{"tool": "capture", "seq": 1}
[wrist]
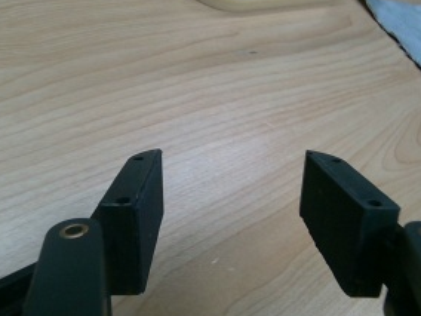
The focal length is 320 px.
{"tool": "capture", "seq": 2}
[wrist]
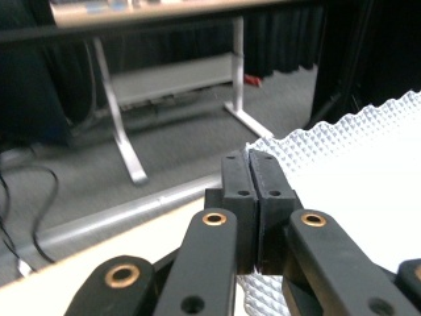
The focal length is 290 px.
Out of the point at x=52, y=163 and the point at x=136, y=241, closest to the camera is the point at x=136, y=241.
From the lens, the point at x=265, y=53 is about 2.20 meters away.
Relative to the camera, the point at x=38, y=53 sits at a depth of 1.13 meters.
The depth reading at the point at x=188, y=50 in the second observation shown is 1.89 meters.
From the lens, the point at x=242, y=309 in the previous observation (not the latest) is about 0.12 meters away.
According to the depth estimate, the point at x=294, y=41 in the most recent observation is 2.26 meters from the camera.
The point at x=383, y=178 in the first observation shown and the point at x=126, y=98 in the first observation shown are 0.15 meters apart.
